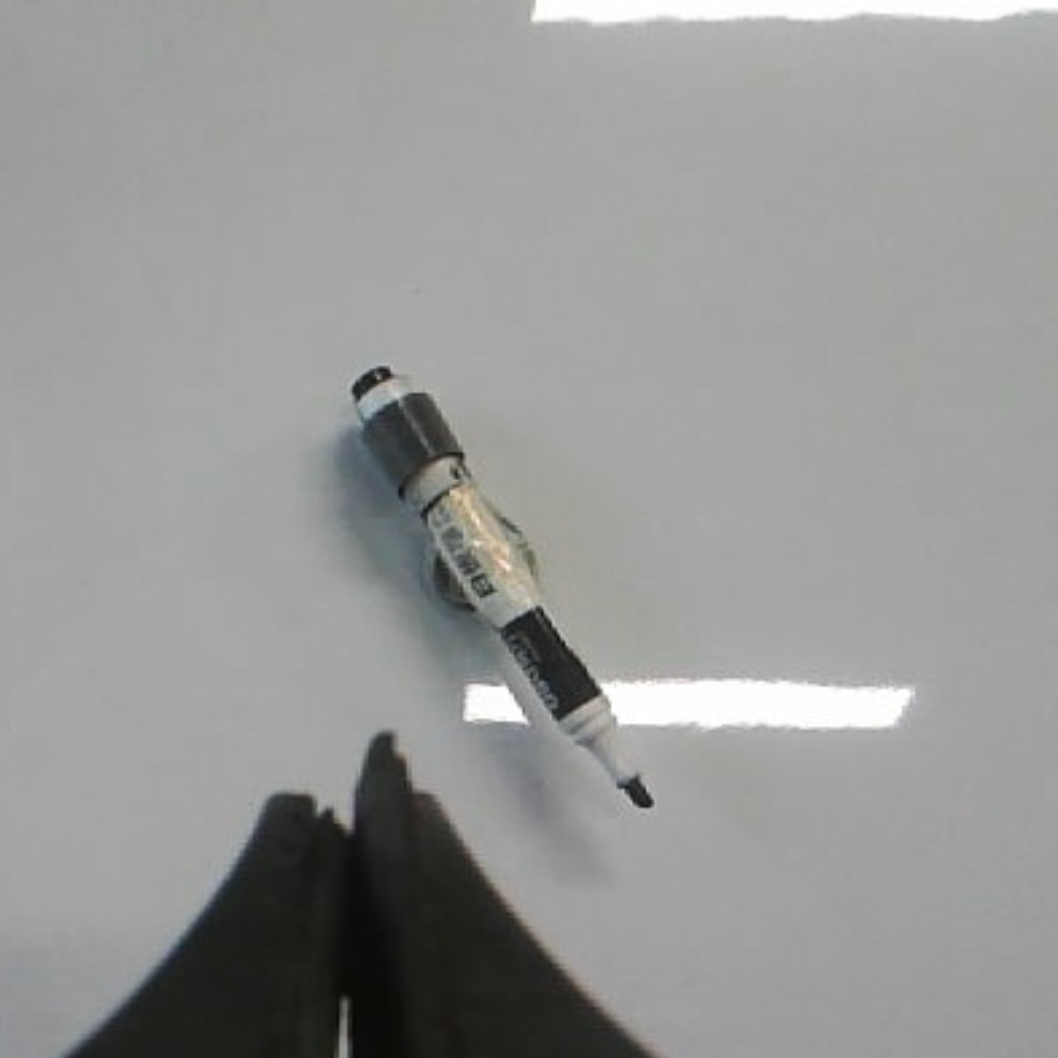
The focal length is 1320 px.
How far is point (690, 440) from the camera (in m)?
0.378
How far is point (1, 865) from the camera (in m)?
0.360
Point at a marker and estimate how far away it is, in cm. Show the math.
Position in the image: (405, 432)
Endpoints: (366, 373), (651, 804)
Size in the image = √((651 - 366)² + (804 - 373)²) = 517 px
True size ≈ 13.8 cm
Depth = focal length × true size / size in the image = 1320 × 13.8 / 517 = 35.2 cm
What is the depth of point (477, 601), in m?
0.350
